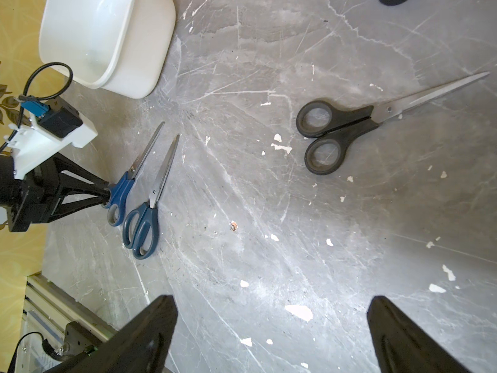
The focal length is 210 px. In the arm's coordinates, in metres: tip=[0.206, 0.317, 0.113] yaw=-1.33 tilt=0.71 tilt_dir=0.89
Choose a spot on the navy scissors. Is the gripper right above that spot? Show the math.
Navy scissors: pixel (121, 189)
Going straight down, the gripper lands at: (321, 256)
Error right in the image ≈ -0.298 m
Error up in the image ≈ 0.062 m
Image right, in the arm's axes = (cos(yaw), sin(yaw)) = (cos(-1.33), sin(-1.33)) = (0.238, -0.971)
Image up, in the arm's axes = (-sin(yaw), cos(yaw)) = (0.971, 0.238)
Move = error right × image right + error up × image up = -0.298 × (0.238, -0.971) + 0.062 × (0.971, 0.238) = (-0.011, 0.304) m
Goal = tip + move = (0.206, 0.317) + (-0.011, 0.304) = (0.195, 0.621) m
Length of the move = √((-0.011)² + 0.304²) = 0.304 m
Lined up (within 0.02 m)? 0.304 ≥ 0.02, so no
